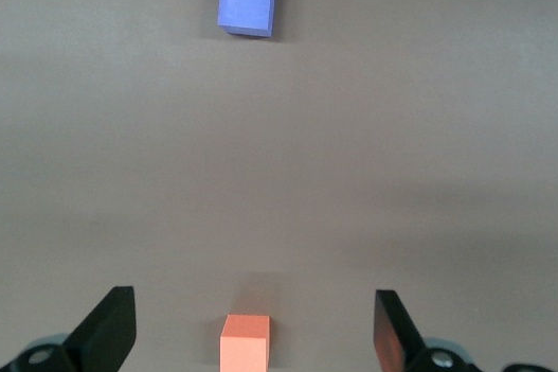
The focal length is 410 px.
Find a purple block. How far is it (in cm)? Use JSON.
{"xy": [247, 3], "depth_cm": 47.2}
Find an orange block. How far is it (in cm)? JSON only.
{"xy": [245, 348], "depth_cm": 53.3}
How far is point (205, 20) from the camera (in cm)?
53.1
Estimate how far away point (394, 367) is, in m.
0.12
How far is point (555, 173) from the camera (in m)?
0.55
